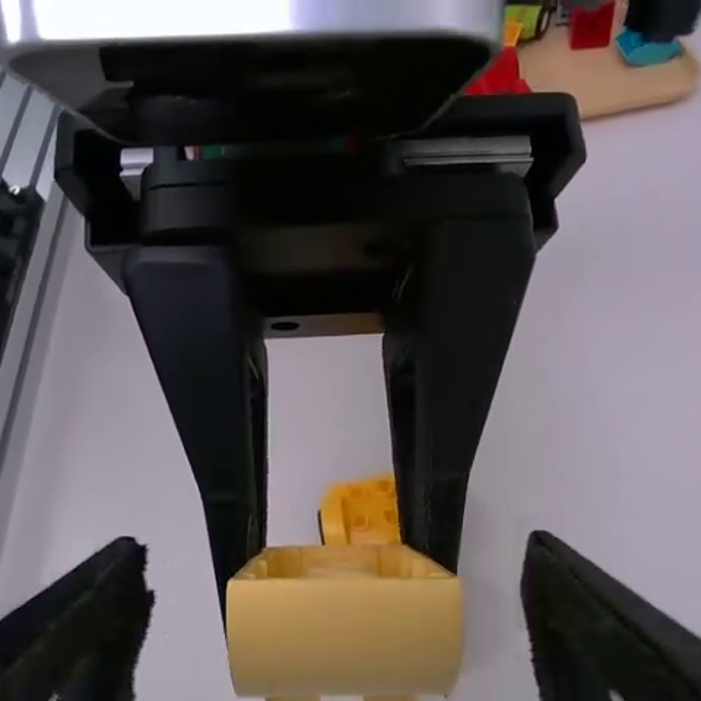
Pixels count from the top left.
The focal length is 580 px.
Operator: How far are the gripper fingertips from the block seen at (343, 633), in cm? A rough figure will do.
Robot: About 2 centimetres from the block seen at (343, 633).
